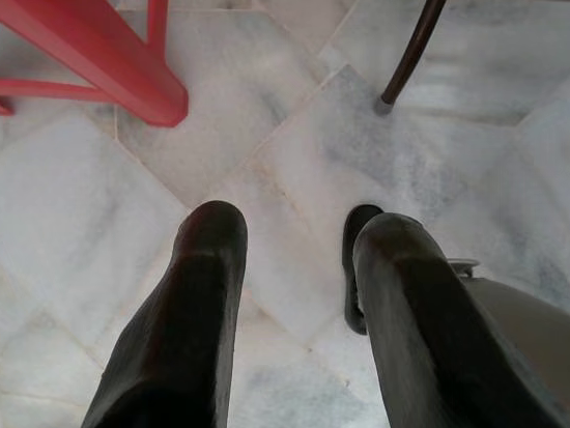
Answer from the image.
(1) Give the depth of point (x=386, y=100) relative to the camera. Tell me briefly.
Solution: Around 62.2 centimetres.
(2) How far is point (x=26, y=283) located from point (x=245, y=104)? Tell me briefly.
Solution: ~47.3 centimetres
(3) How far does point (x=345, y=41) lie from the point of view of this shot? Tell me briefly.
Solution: It's 65.8 centimetres away.
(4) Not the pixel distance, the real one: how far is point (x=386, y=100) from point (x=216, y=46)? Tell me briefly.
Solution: Roughly 28.0 centimetres in a straight line.
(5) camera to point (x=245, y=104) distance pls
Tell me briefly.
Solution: It's 66.6 centimetres away.
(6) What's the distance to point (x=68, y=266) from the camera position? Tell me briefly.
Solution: I'd estimate 68.5 centimetres.
